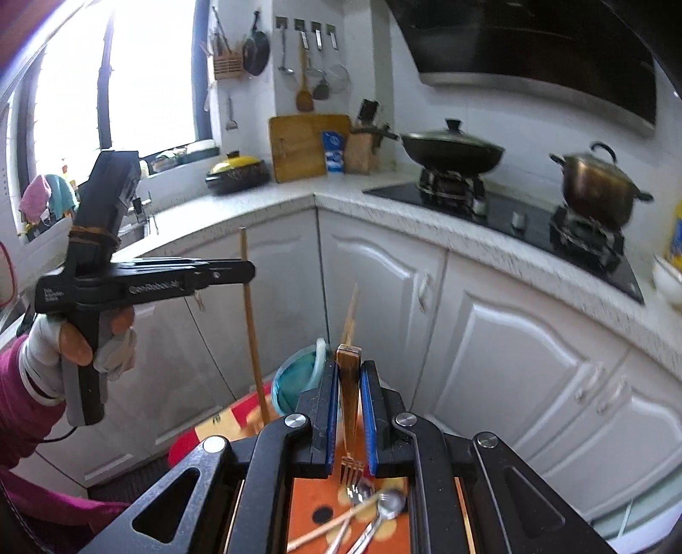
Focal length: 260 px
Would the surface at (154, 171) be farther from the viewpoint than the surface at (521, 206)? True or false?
true
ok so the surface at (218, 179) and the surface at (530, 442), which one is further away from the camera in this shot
the surface at (218, 179)
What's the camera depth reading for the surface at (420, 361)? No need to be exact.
727 mm
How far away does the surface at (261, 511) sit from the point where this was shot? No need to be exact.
45 mm
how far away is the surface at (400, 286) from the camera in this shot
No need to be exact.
663 mm
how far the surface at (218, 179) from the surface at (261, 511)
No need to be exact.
1015 mm
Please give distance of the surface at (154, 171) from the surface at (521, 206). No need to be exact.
1403 mm
